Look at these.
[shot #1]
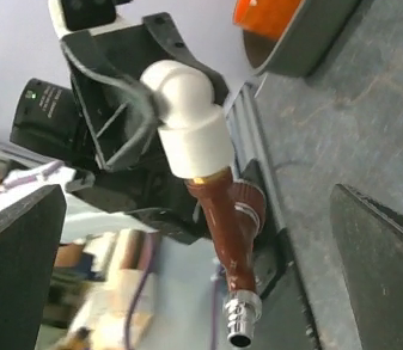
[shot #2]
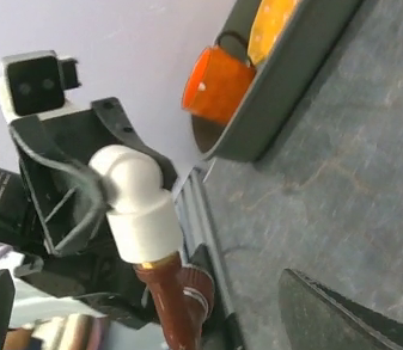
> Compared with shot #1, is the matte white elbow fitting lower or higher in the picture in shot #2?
lower
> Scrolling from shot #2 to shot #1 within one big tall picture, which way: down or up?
down
